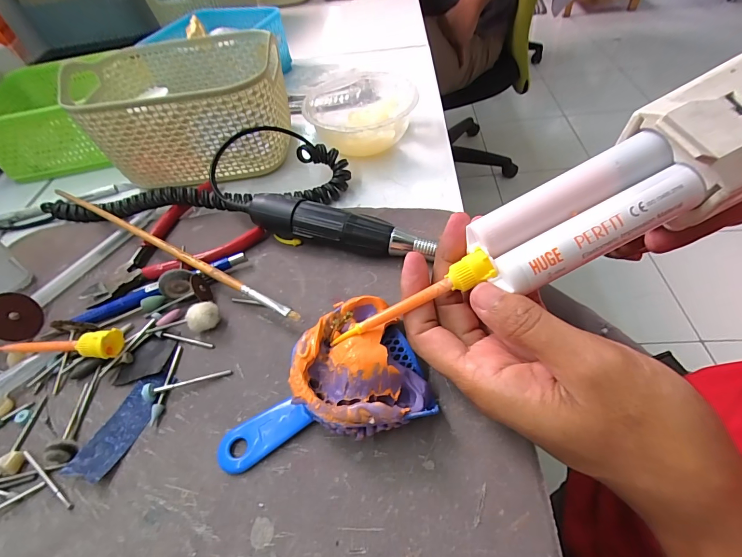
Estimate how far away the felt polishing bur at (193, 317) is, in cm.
22.7
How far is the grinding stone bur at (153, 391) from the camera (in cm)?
20.7
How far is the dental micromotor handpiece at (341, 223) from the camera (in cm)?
25.9
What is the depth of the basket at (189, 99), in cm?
33.1
